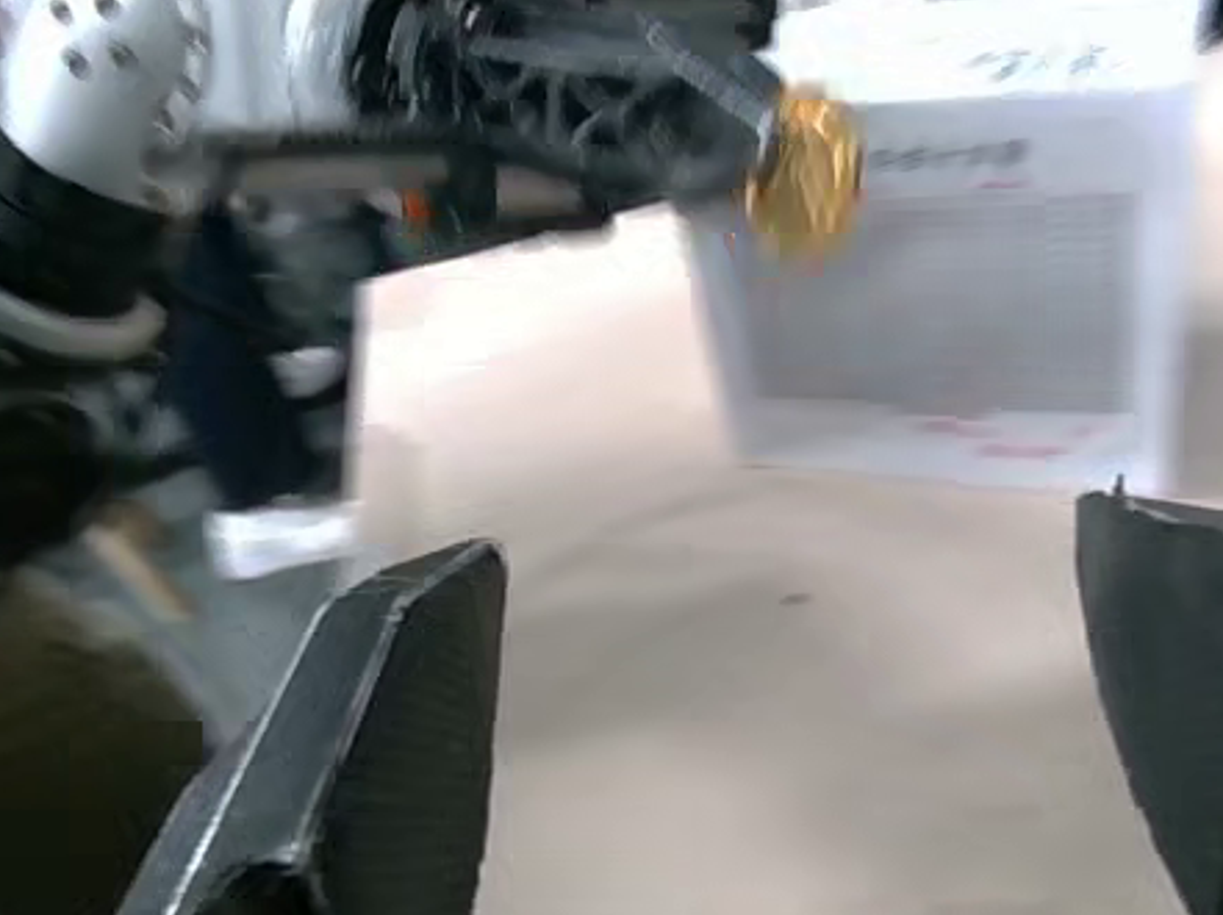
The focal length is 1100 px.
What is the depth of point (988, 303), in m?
0.344
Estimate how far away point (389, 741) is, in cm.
7.0
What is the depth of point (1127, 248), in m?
0.312
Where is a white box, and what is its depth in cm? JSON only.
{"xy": [988, 339], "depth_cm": 35.0}
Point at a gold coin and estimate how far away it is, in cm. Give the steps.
Location: (805, 192)
Opposite edges: (779, 256), (838, 103)
Size in the image = √((838 − 779)² + (256 − 103)²) = 164 px
Physical size ≈ 2.1 cm
Depth = focal length × physical size ÷ size in the image = 1100 × 2.1 ÷ 164 = 14.1 cm
